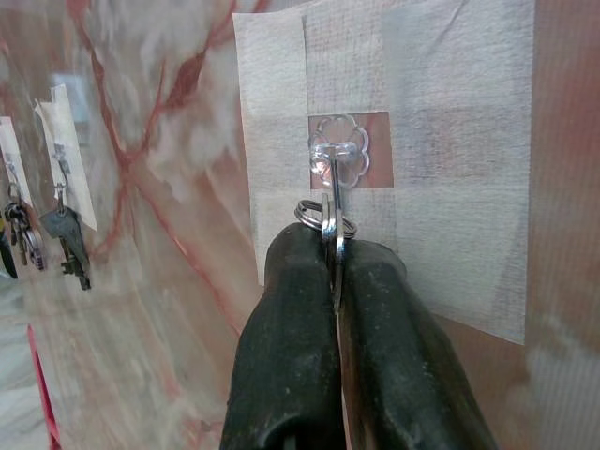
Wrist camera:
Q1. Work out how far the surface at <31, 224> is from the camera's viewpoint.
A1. Roughly 18.6 inches

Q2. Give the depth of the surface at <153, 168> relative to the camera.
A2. Roughly 8.2 inches

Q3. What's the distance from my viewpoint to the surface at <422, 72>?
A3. Roughly 3.7 inches

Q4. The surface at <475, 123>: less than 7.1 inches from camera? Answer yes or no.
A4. Yes

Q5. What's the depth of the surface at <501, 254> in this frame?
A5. Roughly 3.6 inches

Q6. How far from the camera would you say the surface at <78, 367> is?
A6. Roughly 18.4 inches

